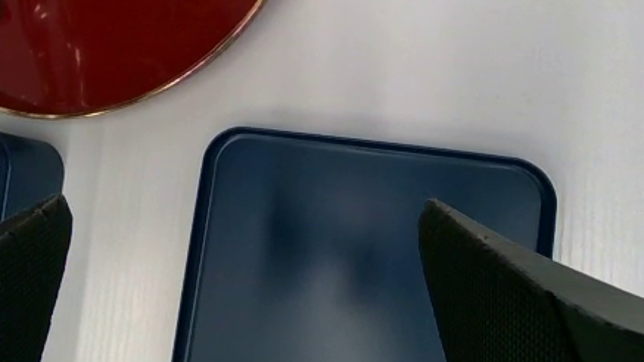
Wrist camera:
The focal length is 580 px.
[request] Rotating the image by a full turn, which half holds the plate at [89, 40], left or right?
[reply] Left
[request] Is the horizontal gap from the plate at [89, 40] to the right edge bigger than half the image width?
[reply] Yes
